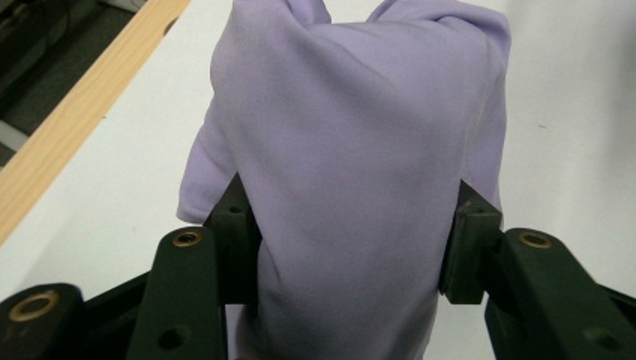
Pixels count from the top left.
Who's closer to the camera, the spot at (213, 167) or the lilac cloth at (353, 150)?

The lilac cloth at (353, 150).

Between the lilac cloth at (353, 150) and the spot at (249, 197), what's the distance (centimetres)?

About 2.8 cm.

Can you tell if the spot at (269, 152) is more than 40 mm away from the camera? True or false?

true

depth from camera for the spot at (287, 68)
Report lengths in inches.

Depth: 2.7 in.

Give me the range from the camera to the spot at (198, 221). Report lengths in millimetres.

Close to 121 mm.

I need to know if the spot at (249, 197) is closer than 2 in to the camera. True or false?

false

